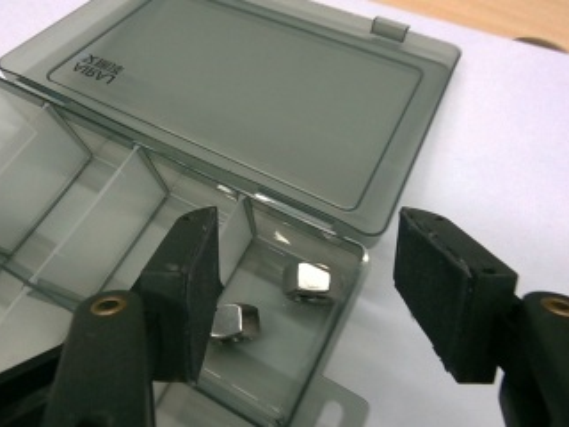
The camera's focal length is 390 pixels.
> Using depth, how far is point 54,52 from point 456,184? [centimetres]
Around 22.2 centimetres.
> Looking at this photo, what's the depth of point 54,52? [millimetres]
Depth: 206 millimetres.
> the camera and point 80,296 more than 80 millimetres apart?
yes
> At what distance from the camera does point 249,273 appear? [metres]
It's about 0.170 metres away.
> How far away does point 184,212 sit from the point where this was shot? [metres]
Somewhere near 0.183 metres.
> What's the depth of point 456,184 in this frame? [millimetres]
188 millimetres from the camera.
